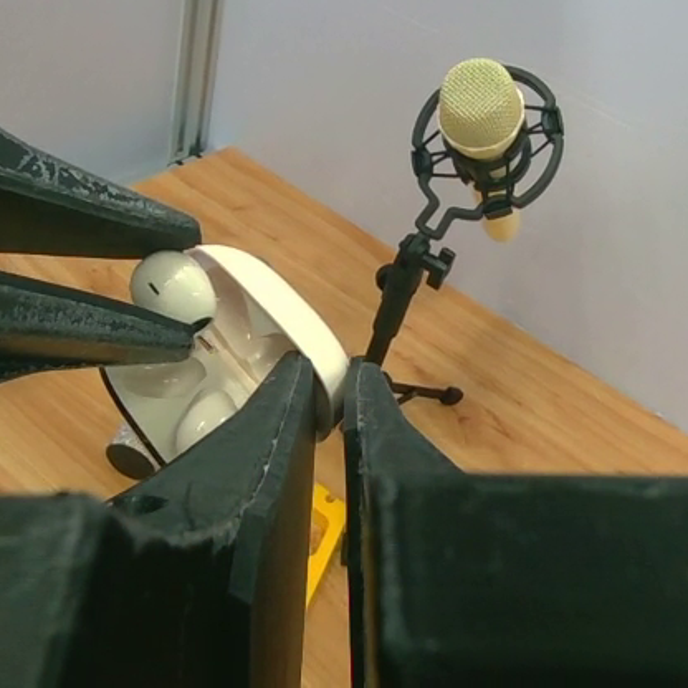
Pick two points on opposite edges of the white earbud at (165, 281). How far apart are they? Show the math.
Actual size ≈ 1.6 cm
Endpoints: (136, 270), (216, 301)
Size in the image = √((216 − 136)² + (301 − 270)²) = 86 px
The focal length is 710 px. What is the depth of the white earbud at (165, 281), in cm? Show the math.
Distance = focal length × actual size / size in the image = 710 × 1.6 / 86 = 13.2 cm
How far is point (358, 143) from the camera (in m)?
0.75
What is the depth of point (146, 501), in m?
0.07
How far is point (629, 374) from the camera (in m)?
0.68
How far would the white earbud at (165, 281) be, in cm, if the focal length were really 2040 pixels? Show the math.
Distance = focal length × actual size / size in the image = 2040 × 1.6 / 86 = 38.0 cm
